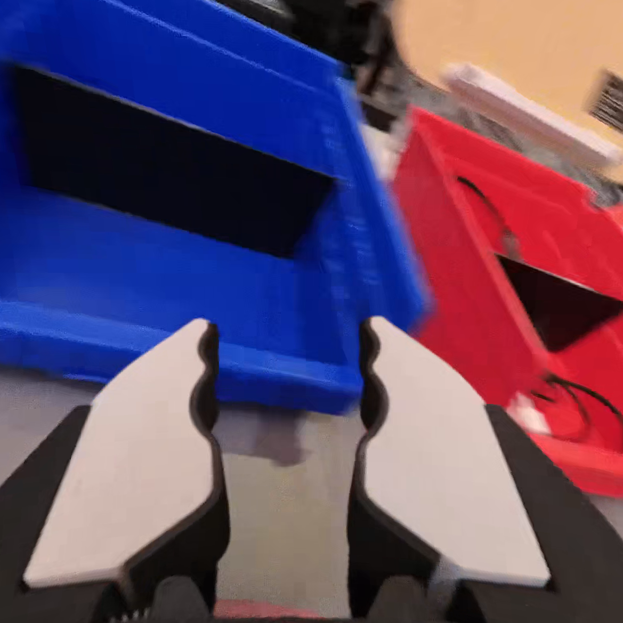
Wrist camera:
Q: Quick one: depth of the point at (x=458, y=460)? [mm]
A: Estimated at 77 millimeters.
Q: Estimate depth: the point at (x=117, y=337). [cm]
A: The point at (x=117, y=337) sits about 17.4 centimeters away.
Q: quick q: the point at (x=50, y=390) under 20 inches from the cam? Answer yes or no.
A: Yes.
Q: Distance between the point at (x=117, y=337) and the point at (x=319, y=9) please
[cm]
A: Looks like 174.6 centimeters.
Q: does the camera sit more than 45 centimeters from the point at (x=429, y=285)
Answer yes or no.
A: No.
